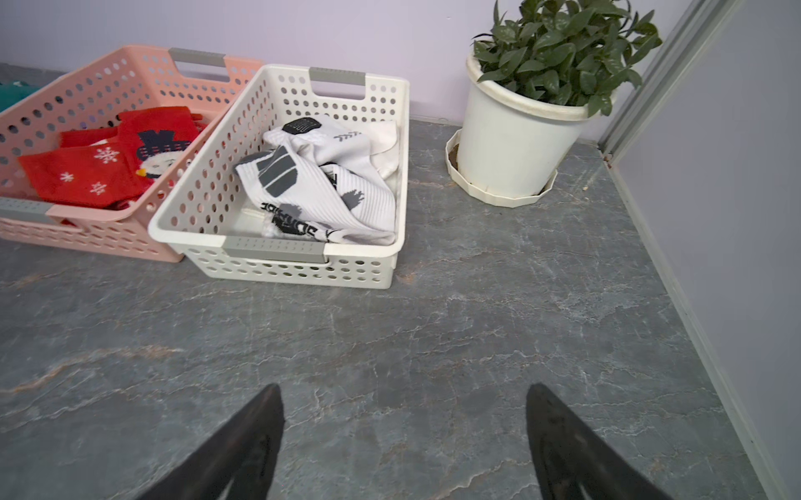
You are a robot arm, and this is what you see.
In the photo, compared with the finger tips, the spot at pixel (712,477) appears lower.
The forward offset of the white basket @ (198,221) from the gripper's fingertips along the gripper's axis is 0.193 m.
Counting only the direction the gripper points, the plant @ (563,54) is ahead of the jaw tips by 0.246 m.
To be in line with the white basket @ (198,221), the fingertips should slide 0.204 m to the left.
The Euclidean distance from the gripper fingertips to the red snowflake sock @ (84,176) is 0.430 m.
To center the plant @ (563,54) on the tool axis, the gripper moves 0.148 m to the right and 0.118 m up.
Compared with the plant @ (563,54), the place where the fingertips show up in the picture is lower.
